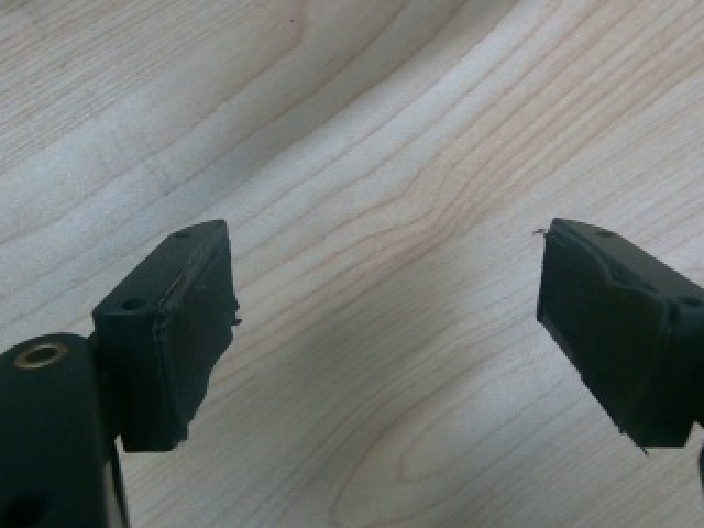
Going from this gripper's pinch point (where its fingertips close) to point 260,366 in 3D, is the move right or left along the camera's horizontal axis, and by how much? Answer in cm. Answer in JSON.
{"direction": "left", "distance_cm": 3.0}

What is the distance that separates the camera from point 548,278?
0.322 ft

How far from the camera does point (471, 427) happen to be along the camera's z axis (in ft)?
0.422

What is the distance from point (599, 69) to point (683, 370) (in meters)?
0.103

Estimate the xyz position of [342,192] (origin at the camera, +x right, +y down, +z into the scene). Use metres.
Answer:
(-0.003, -0.020, 0.134)

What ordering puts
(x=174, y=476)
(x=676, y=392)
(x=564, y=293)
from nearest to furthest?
(x=676, y=392) < (x=564, y=293) < (x=174, y=476)

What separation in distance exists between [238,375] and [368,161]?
69 mm

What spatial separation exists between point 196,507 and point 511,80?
147 mm

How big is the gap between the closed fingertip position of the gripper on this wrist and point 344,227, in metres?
0.028

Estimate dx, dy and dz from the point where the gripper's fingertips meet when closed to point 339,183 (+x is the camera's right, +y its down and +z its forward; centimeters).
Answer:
(-0.9, -1.8, 2.7)

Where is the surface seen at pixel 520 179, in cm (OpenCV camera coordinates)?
(4.8, -2.4, 13.5)

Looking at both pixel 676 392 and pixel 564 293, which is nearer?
pixel 676 392

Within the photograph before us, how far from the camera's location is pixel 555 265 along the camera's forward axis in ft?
0.313

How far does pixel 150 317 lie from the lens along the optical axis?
0.069 m

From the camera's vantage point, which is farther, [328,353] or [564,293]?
[328,353]

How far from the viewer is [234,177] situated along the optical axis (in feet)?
0.441

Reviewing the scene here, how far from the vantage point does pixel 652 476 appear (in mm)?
128

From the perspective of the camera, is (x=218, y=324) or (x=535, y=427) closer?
(x=218, y=324)

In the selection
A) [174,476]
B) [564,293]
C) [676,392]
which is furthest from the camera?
[174,476]

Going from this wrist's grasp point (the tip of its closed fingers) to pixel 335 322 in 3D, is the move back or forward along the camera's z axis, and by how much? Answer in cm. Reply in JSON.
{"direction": "forward", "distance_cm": 2.3}

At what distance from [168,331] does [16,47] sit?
120 millimetres

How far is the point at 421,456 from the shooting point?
128 millimetres

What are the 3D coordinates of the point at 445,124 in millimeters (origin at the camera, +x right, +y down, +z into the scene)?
(27, -40, 137)

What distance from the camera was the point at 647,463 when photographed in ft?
0.422

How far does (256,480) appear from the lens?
0.127 metres

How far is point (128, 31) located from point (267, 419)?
117 mm

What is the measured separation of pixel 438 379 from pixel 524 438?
2.8 cm
